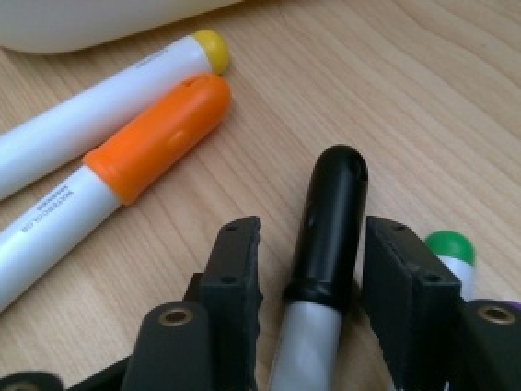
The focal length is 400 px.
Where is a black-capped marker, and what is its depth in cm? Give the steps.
Position in the image: (328, 240)
Edge pixels: (284, 290), (349, 302)
Span in pixels = sqrt((349 - 284)^2 + (302 - 290)^2) = 66 px
Real span ≈ 1.4 cm
Depth = focal length * real span / span in pixels = 400 * 1.4 / 66 = 8.5 cm
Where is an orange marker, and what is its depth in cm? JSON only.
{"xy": [150, 139], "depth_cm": 11.0}
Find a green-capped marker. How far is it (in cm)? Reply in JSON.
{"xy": [451, 248], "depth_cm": 9.0}
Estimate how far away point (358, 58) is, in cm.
14.3
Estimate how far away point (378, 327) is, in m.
0.082
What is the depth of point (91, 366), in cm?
10.2
